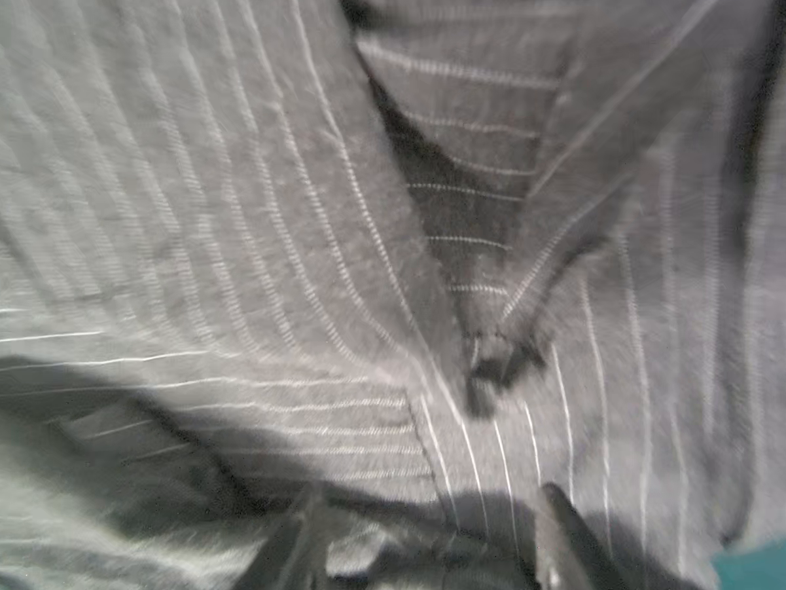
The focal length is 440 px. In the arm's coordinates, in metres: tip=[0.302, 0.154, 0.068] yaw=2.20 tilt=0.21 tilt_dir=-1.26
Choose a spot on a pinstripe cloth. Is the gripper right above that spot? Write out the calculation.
Pinstripe cloth: at (437, 214)
Going straight down, the gripper lands at: (442, 360)
Offset right in the picture ~ -0.002 m
Offset up in the picture ~ 0.046 m
Picture right, in the arm's axes = (cos(yaw), sin(yaw)) = (cos(2.20), sin(2.20)) = (-0.589, 0.808)
Picture up, in the arm's axes = (-sin(yaw), cos(yaw)) = (-0.808, -0.589)
Move = offset right * picture right + offset up * picture up = -0.002 * (-0.589, 0.808) + 0.046 * (-0.808, -0.589) = (-0.036, -0.029) m
New position = tip + move = (0.302, 0.154) + (-0.036, -0.029) = (0.266, 0.125) m
Length of the move = sqrt((-0.036)**2 + (-0.029)**2) = 0.046 m
Lined up (within 0.02 m)? 0.046 >= 0.02, so no
